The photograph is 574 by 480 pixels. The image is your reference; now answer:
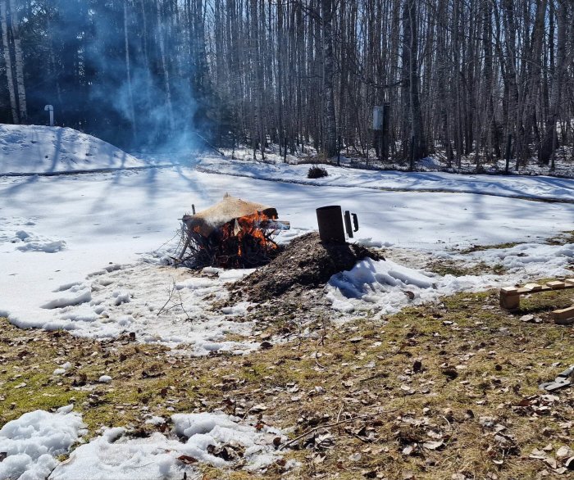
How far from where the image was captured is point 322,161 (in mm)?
21328

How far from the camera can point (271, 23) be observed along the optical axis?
37.2 meters

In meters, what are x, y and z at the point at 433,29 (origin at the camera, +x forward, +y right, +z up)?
(27.34, 7.86, 11.33)

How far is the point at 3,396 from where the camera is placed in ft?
12.2

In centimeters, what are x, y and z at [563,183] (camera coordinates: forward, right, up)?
(1384, 752, 153)

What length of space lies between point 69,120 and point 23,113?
4805mm

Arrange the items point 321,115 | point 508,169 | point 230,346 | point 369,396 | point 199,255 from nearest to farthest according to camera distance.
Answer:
point 369,396 → point 230,346 → point 199,255 → point 508,169 → point 321,115

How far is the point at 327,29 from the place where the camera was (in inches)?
839

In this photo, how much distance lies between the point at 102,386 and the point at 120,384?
0.43ft

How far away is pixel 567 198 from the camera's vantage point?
38.2 ft

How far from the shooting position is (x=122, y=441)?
3.05m

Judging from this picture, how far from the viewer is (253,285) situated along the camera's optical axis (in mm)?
6082

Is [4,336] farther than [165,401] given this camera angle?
Yes

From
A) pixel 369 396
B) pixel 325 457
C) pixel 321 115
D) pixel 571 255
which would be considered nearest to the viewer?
pixel 325 457

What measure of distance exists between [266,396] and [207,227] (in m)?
4.11

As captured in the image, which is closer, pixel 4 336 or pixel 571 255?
pixel 4 336

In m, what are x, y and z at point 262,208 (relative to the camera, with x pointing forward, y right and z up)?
(7.92, -0.38, 0.49)

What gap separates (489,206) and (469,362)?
754 centimetres

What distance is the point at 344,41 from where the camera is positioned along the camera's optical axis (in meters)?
27.5

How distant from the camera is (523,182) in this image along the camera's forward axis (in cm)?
1430

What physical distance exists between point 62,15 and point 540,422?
104 ft

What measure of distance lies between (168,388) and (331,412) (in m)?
1.27

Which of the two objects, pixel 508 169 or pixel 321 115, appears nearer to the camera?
pixel 508 169
